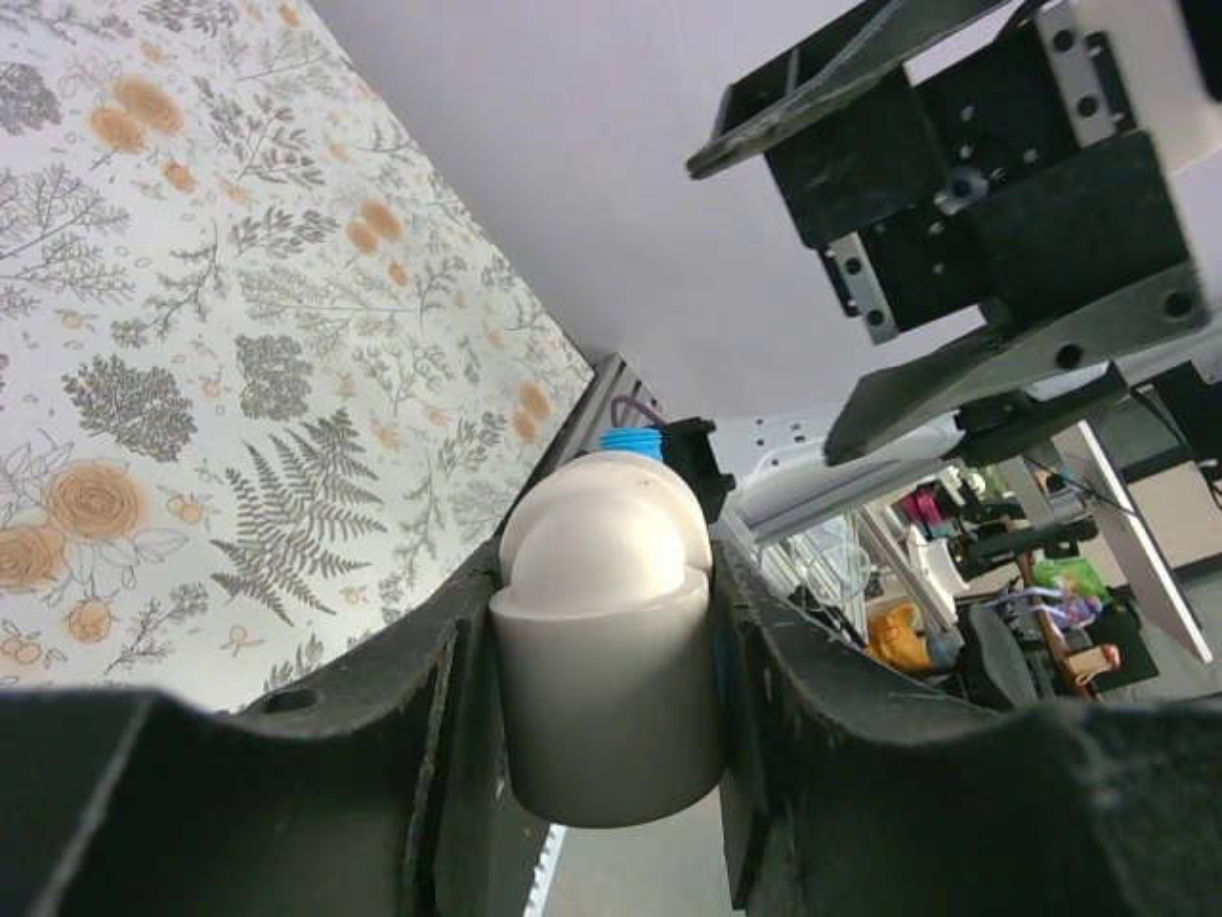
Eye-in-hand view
To fit around the white elbow fitting @ column 600, row 610, the fingers should spread 3.1 cm.
The estimate for the length of the white elbow fitting @ column 600, row 610 is 5.6 cm.
The white elbow fitting @ column 600, row 610 sits 10.3 cm from the camera.
